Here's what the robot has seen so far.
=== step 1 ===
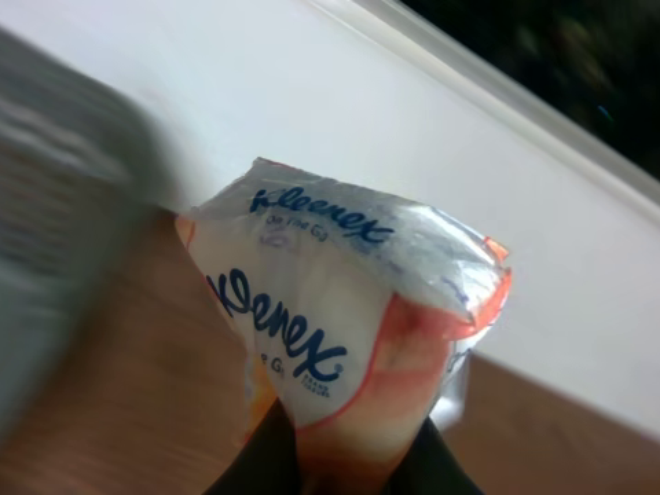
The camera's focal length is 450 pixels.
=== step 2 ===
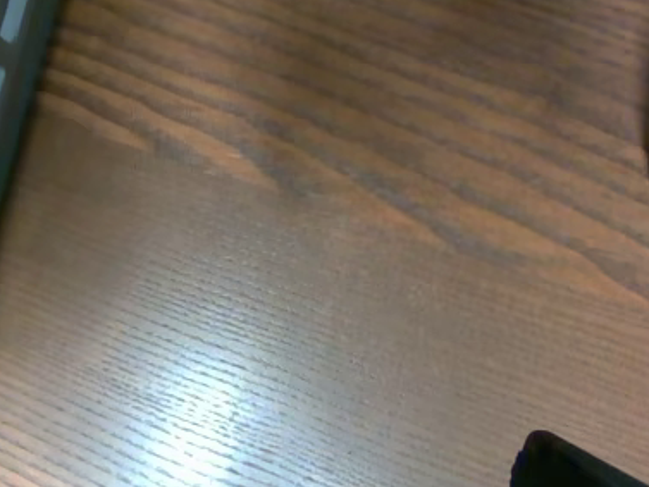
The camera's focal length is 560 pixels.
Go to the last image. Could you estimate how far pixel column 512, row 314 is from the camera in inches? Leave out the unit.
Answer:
9.8
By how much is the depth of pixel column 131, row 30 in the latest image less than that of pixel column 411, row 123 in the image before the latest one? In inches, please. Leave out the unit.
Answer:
8.9
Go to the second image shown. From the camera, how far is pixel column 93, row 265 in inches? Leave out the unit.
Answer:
9.5
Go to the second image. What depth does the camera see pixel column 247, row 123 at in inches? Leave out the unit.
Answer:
9.5
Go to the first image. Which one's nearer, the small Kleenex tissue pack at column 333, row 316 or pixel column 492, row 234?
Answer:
small Kleenex tissue pack at column 333, row 316
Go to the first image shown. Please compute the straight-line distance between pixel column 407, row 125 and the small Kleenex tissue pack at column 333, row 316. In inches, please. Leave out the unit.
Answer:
17.2
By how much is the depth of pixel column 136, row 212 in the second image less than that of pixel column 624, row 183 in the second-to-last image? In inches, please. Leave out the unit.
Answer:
9.6
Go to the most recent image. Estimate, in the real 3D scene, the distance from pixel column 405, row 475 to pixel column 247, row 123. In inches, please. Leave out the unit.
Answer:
6.7
